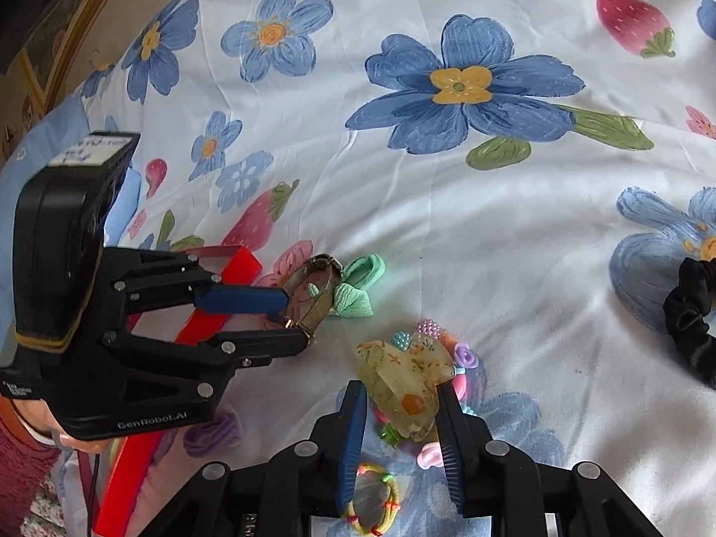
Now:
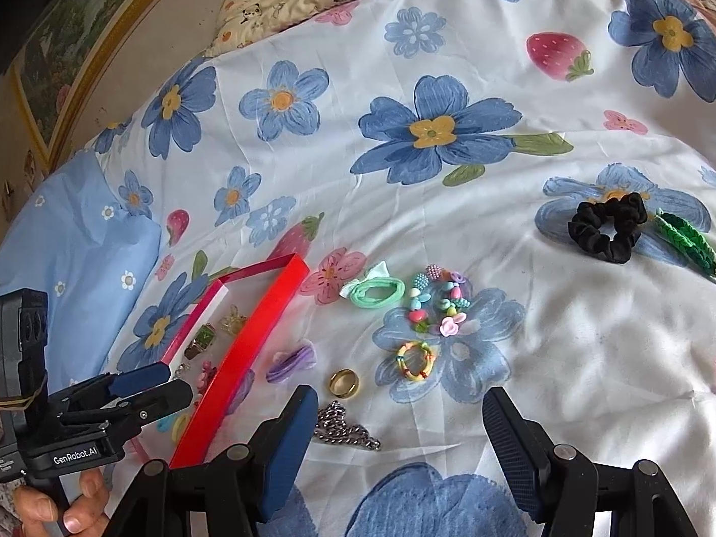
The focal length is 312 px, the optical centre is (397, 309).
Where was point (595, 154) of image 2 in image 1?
[681, 164]
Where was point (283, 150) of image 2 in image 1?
[270, 93]
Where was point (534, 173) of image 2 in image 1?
[605, 172]
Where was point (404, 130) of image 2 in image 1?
[423, 79]
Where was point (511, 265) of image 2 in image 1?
[560, 353]
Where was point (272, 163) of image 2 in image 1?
[256, 109]
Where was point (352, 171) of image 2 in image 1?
[348, 124]
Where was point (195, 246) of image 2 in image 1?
[166, 204]
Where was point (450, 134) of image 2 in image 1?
[485, 90]
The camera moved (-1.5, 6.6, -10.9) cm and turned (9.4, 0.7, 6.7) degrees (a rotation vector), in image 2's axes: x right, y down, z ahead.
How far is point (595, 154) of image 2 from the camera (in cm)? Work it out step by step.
Match in image 1: (681, 164)
Lens distortion: too large to triangulate
Depth by eye ≈ 29.0 cm
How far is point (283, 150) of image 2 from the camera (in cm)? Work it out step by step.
Match in image 1: (270, 93)
Lens distortion: too large to triangulate
Depth by eye ≈ 51.9 cm
